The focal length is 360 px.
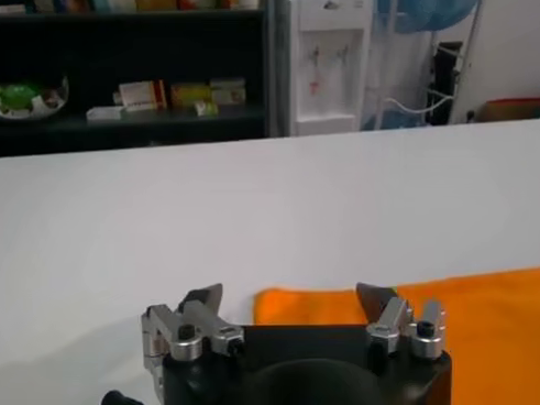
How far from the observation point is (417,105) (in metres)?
1.836

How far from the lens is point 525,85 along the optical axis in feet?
6.188

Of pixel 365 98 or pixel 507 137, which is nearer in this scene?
pixel 507 137

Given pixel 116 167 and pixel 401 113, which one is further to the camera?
pixel 401 113

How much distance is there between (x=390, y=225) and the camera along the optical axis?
1.006 ft

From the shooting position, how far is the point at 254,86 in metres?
1.641

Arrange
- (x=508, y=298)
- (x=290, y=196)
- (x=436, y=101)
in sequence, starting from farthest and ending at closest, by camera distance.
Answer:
(x=436, y=101), (x=290, y=196), (x=508, y=298)

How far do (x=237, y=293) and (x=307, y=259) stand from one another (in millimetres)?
61

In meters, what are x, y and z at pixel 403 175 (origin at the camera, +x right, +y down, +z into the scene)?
(0.139, -0.028, 0.375)

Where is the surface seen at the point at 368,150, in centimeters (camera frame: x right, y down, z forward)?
(11.7, -6.1, 42.5)

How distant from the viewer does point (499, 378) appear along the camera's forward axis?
0.192m

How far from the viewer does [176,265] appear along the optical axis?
0.275 meters

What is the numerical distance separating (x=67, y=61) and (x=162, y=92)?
394 mm

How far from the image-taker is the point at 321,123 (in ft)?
4.729

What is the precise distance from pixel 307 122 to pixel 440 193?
1.126 m

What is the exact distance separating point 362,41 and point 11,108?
4.340 ft

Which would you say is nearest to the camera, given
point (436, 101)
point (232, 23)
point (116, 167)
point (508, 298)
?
point (508, 298)

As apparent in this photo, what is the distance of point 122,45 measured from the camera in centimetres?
149.3

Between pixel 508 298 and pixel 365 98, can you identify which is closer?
pixel 508 298

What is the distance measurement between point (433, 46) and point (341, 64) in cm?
63.1

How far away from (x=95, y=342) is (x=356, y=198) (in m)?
0.242

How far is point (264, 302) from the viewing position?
0.241 m

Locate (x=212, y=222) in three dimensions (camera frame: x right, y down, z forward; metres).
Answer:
(-0.050, 0.018, 0.317)
